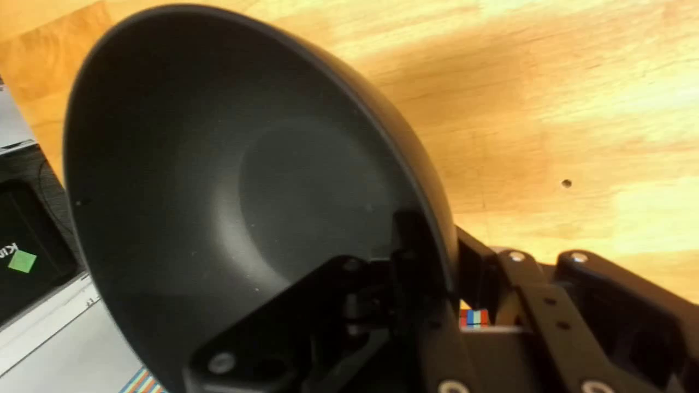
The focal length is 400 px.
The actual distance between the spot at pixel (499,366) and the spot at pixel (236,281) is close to 18.0 cm.
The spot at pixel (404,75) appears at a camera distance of 40.1 cm.
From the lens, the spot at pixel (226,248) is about 23.5 cm away.
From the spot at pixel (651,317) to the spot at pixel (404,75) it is 33.9 cm.
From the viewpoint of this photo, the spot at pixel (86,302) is 177.7 cm away.
